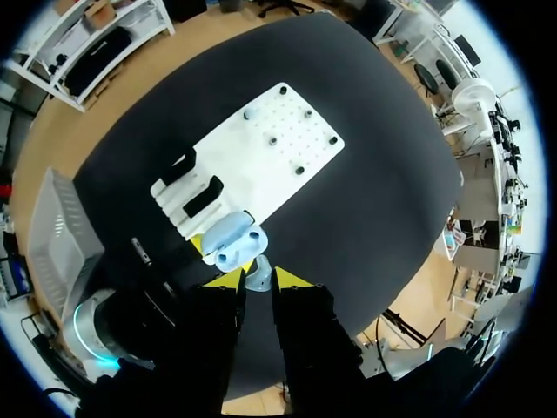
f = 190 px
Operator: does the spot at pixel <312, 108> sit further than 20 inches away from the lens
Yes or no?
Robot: No.
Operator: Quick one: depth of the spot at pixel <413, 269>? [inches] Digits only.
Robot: 11.6
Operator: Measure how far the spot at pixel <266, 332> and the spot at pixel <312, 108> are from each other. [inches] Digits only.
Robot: 15.7
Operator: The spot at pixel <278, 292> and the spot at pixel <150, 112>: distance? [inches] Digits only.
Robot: 14.2
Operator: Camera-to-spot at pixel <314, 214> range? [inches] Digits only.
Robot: 11.0
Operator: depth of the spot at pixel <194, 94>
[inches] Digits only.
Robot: 10.8
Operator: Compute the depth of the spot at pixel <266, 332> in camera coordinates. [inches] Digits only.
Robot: 10.5
